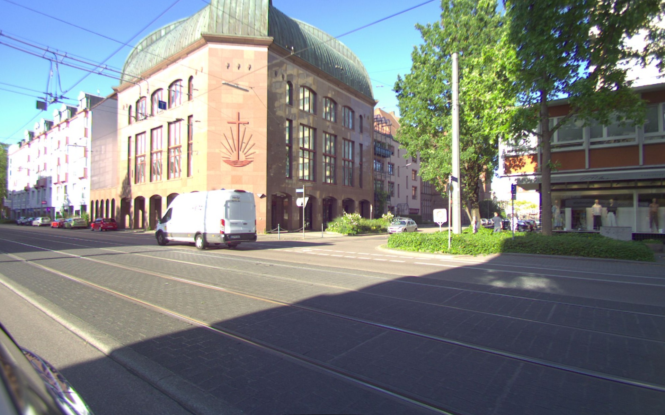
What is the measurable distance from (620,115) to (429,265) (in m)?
12.4

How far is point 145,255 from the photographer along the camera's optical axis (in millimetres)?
12465

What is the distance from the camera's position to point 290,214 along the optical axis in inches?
1271

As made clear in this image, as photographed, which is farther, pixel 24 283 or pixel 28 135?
pixel 28 135

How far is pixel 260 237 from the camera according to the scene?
15251 mm

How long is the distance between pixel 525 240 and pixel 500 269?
5194 millimetres

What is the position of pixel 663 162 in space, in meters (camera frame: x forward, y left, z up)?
(17.18, -16.69, 2.14)

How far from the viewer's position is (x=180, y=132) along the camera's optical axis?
32685 mm

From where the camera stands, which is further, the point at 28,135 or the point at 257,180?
the point at 28,135

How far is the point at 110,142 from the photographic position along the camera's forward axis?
162 feet

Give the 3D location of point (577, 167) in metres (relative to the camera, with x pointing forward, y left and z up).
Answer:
(19.19, -13.89, 2.10)

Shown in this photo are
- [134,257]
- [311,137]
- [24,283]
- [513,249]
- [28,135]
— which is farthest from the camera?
[28,135]

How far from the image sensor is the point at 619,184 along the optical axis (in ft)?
65.4

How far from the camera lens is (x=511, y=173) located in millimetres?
21116

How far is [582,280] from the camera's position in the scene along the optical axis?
850cm

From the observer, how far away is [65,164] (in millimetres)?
52961

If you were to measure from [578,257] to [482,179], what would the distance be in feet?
60.2

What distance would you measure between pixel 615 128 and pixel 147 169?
38616 millimetres

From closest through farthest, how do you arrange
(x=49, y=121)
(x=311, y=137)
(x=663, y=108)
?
(x=663, y=108), (x=311, y=137), (x=49, y=121)

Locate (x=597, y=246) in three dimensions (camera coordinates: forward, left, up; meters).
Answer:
(13.13, -10.28, -1.46)

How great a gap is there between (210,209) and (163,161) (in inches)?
857

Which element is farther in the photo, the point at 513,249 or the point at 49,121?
the point at 49,121

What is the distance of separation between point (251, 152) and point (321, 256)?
17.8 meters
